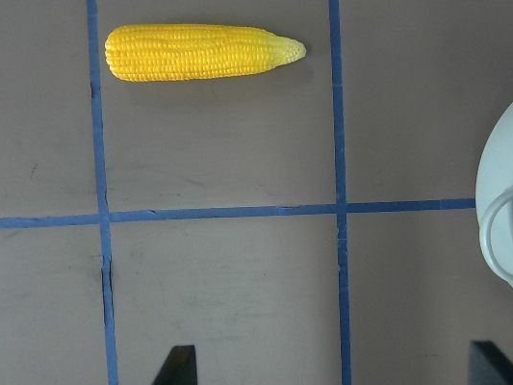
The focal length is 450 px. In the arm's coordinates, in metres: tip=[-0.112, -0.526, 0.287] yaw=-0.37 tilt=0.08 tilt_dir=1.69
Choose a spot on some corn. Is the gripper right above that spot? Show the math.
Corn: at (200, 52)
Going straight down, the gripper lands at: (318, 241)
Error right in the picture ≈ -0.104 m
Error up in the picture ≈ 0.176 m
Picture right, in the arm's axes = (cos(yaw), sin(yaw)) = (cos(-0.37), sin(-0.37)) = (0.932, -0.362)
Picture up, in the arm's axes = (-sin(yaw), cos(yaw)) = (0.362, 0.932)
Move = error right * picture right + error up * picture up = -0.104 * (0.932, -0.362) + 0.176 * (0.362, 0.932) = (-0.033, 0.202) m
New position = tip + move = (-0.112, -0.526) + (-0.033, 0.202) = (-0.145, -0.324) m
Length of the move = sqrt((-0.033)^2 + 0.202^2) = 0.205 m
Lined up (within 0.02 m)? 0.205 >= 0.02, so no
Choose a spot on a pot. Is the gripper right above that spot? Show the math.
Pot: at (509, 192)
Going straight down, the gripper lands at: (318, 241)
Error right in the picture ≈ 0.140 m
Error up in the picture ≈ 0.050 m
Picture right, in the arm's axes = (cos(yaw), sin(yaw)) = (cos(-0.37), sin(-0.37)) = (0.932, -0.362)
Picture up, in the arm's axes = (-sin(yaw), cos(yaw)) = (0.362, 0.932)
Move = error right * picture right + error up * picture up = 0.140 * (0.932, -0.362) + 0.050 * (0.362, 0.932) = (0.149, -0.004) m
New position = tip + move = (-0.112, -0.526) + (0.149, -0.004) = (0.037, -0.530) m
Length of the move = sqrt(0.149^2 + (-0.004)^2) = 0.149 m
Lined up (within 0.02 m)? 0.149 >= 0.02, so no
